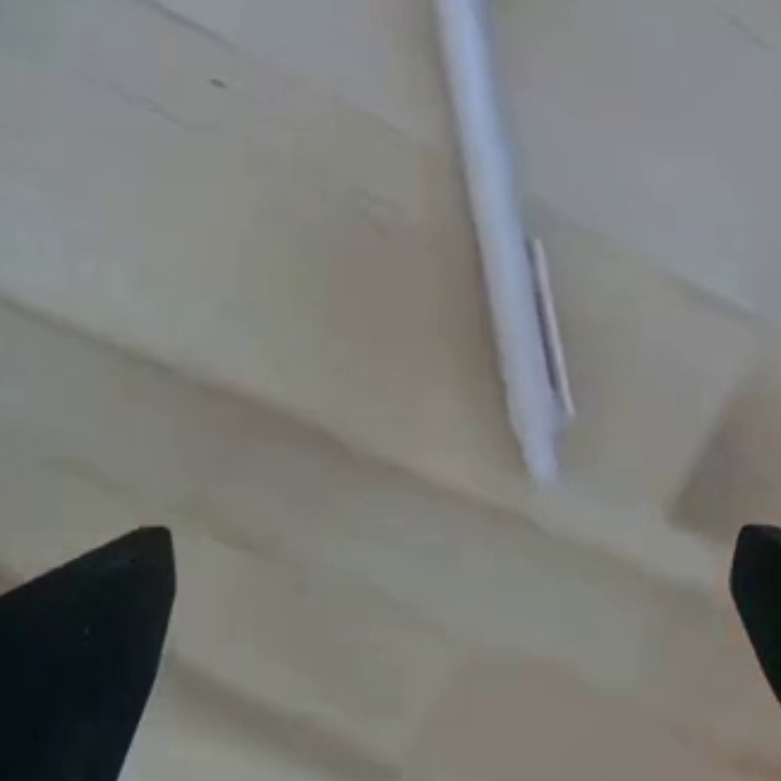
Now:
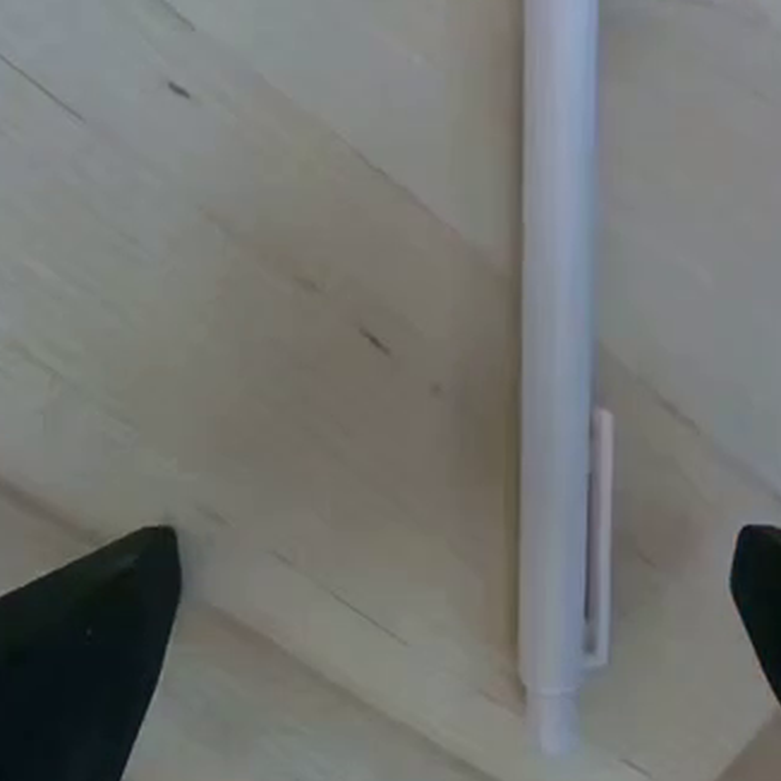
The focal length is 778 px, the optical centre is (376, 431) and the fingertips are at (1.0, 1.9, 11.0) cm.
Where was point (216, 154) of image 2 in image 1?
[249, 120]
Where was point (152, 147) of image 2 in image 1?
[208, 123]
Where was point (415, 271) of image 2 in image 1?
[391, 171]
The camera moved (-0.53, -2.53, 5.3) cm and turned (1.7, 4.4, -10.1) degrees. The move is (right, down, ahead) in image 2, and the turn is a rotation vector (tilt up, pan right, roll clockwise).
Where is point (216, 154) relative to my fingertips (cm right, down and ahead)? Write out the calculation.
Match in image 1: (249, 120)
Lens distortion: small
With the camera's turn undone = (249, 120) rotated by (-1.7, -4.4, 10.1) degrees = (244, 120)
Shift in y = 120 - 154 = -34 px
Pixels from centre = 120 - 431 = -311 px
Depth = (focal length × move down - pixels from centre × move ahead) / shift = (778 × (-2.53) - (-311) × 5.3) / (-34) = (-1968.34 - (-1648.3)) / (-34) = -320.04 / (-34) = 9.4 cm
Right of the camera = (x - centre x) × depth / focal length = (216 - 376) × 9.4 / 778 = -1.9 cm
Down from the camera = (y - centre y) × depth / focal length = (154 - 431) × 9.4 / 778 = -3.3 cm
From the fingertips = (right, down, depth) - fingertips = (-1.9, -3.3, 9.4) - (1.0, 1.9, 11.0) = (-2.9, -5.2, -1.6) cm
Would the fingertips close on that exact spot? no
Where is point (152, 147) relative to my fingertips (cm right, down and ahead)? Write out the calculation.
Match in image 1: (208, 123)
Lens distortion: small
With the camera's turn undone = (208, 123) rotated by (-1.7, -4.4, 10.1) degrees = (202, 114)
Shift in x = 202 - 152 = 50 px
Pixels from centre = 202 - 376 = -174 px
Depth = (focal length × move right - pixels from centre × move ahead) / shift = (778 × (-0.53) - (-174) × 5.3) / 50 = (-412.34 - (-922.2)) / 50 = 509.86 / 50 = 10.2 cm
Right of the camera = (x - centre x) × depth / focal length = (152 - 376) × 10.2 / 778 = -2.9 cm
Down from the camera = (y - centre y) × depth / focal length = (147 - 431) × 10.2 / 778 = -3.7 cm
From the fingertips = (right, down, depth) - fingertips = (-2.9, -3.7, 10.2) - (1.0, 1.9, 11.0) = (-3.9, -5.6, -0.8) cm
Would the fingertips close on that exact spot? no
